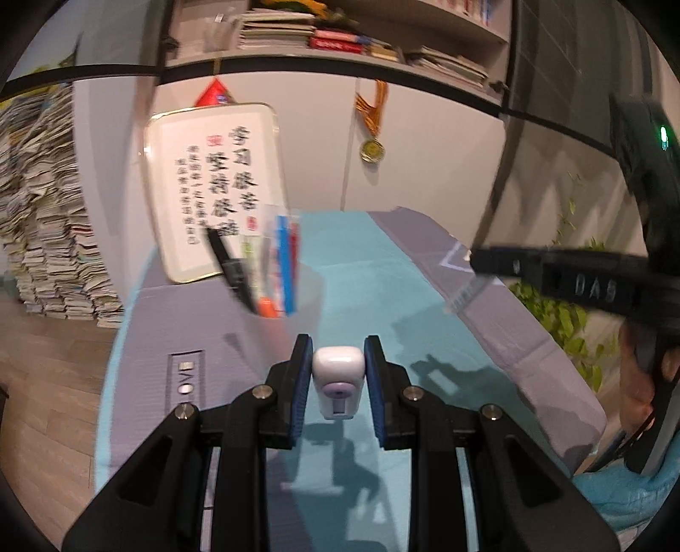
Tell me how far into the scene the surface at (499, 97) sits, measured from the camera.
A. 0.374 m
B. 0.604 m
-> B
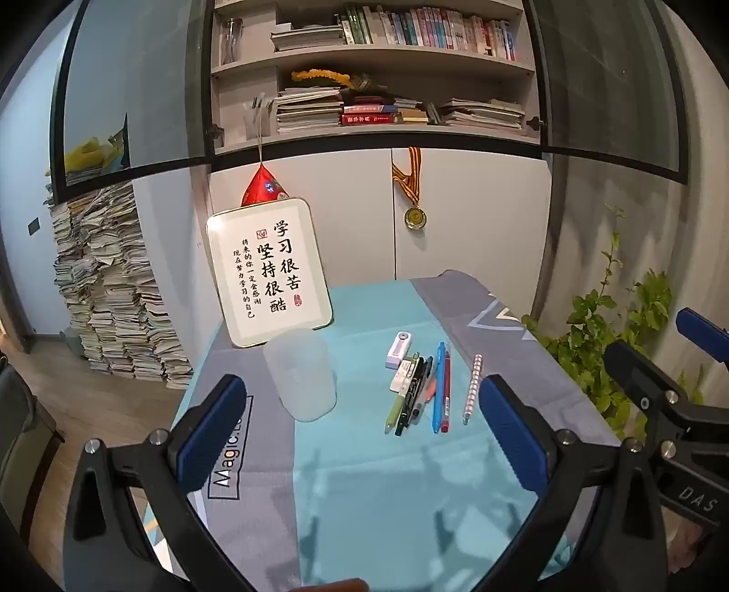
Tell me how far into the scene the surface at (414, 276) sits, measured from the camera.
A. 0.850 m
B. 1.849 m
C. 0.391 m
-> A
